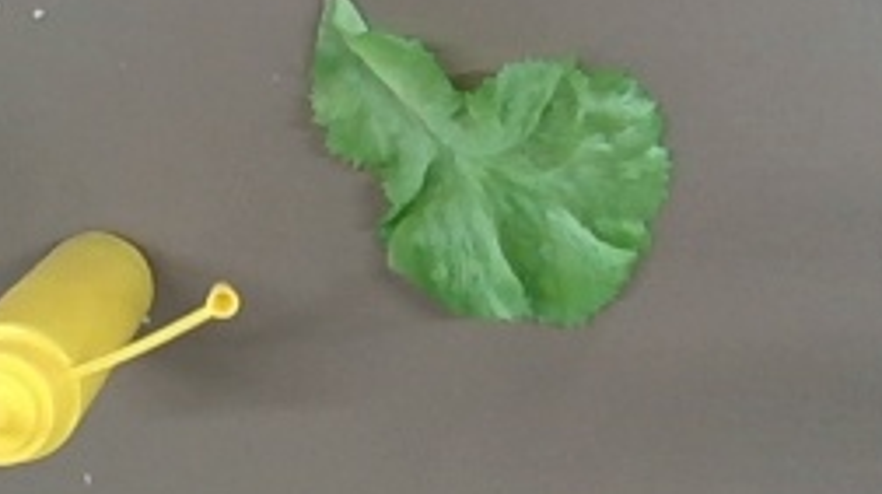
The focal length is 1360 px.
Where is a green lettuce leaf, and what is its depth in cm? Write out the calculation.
Pixel: (523, 180)
Opposite edges: (322, 128), (647, 225)
Size in pixels = sqrt((647 - 322)^2 + (225 - 128)^2) = 339 px
Actual size ≈ 14.1 cm
Distance from the camera = focal length * actual size / size in pixels = 1360 * 14.1 / 339 = 56.6 cm
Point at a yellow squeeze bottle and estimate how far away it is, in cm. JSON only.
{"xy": [26, 373], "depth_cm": 42.3}
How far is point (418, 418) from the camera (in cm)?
58.4
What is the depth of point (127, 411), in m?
0.583
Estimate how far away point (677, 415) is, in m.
0.583
